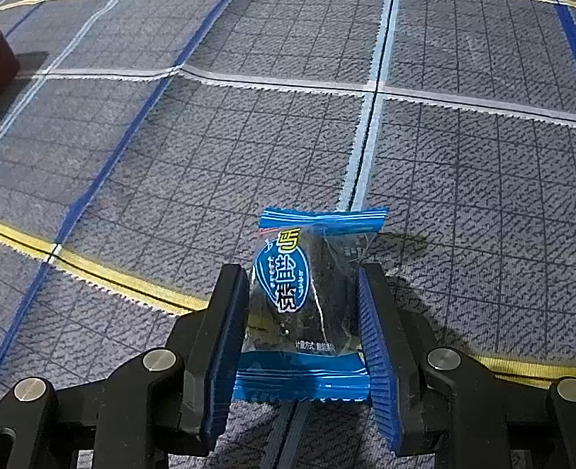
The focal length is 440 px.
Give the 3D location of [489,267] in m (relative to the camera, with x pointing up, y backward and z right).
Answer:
(-0.012, -0.129, 0.063)

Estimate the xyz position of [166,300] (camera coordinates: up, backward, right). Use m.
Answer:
(-0.023, -0.141, -0.040)

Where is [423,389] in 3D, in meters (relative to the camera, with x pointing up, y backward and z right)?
(-0.029, -0.074, 0.024)

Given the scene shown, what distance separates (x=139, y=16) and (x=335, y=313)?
242 mm

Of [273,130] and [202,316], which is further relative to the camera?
[273,130]

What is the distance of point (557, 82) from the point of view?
0.164 m

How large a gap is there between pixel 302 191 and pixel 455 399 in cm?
10.2

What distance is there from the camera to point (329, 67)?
0.625 ft

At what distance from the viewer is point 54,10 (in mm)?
294

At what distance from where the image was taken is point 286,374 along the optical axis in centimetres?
10.9

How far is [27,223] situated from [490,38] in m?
0.238

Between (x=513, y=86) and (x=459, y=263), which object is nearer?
(x=459, y=263)

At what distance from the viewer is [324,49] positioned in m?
0.198

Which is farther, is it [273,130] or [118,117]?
[118,117]

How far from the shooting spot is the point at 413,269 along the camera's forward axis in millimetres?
133

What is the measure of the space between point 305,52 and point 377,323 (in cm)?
15.4

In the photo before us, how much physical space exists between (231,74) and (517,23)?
156mm

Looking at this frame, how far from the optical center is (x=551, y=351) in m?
0.110

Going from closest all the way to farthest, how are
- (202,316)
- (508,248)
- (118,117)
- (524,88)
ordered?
(202,316) → (508,248) → (524,88) → (118,117)

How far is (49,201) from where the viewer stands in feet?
0.570

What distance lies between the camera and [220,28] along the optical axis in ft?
0.733

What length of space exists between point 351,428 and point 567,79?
174 millimetres

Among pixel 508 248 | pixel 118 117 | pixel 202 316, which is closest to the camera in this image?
pixel 202 316
